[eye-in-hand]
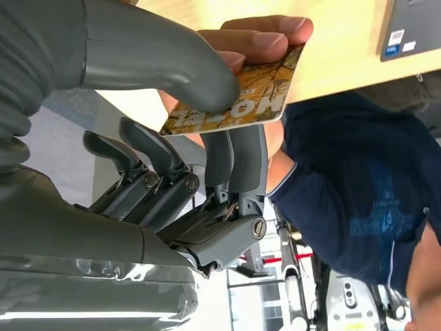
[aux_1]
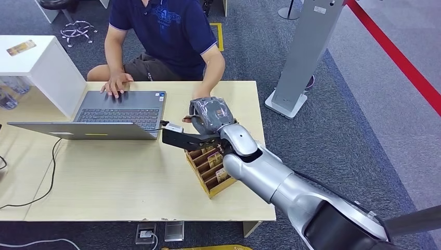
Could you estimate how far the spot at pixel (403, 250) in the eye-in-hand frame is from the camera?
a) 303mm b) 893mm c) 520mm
c
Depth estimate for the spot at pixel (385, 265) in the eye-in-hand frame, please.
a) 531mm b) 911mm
a
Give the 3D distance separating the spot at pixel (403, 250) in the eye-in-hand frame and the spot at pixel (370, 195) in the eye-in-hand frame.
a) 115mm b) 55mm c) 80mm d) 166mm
a
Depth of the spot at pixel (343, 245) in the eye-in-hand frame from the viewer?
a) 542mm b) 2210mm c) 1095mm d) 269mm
a
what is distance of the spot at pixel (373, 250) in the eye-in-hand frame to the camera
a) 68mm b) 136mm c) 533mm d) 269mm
c
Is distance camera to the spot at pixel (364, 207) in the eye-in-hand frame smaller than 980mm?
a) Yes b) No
a
